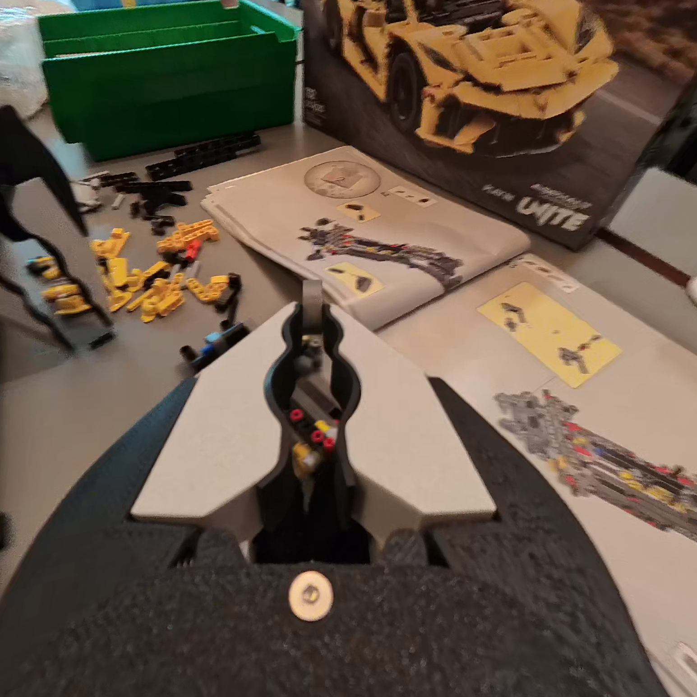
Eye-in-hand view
Which is nearer to the camera, would you say: point [166, 193] or point [622, 56]? -> Point [622, 56]
Order point [228, 556] and point [235, 103] by distance to the camera: which is closest? -> Point [228, 556]
Camera-wise, point [261, 94] or point [441, 157], which is closer? -> Point [441, 157]
Along the viewing direction, how far away is point [205, 89], in inches? -> Approx. 16.0in
How far is point [622, 56] located from point [166, 193], in inches? -> Approx. 15.1in
Tell me how far it is between point [235, 103] and point [205, 89]. [inches] -> Approx. 1.6in
Find the distance between point [228, 556] and point [441, 157]. [inches] -> Approx. 16.3in
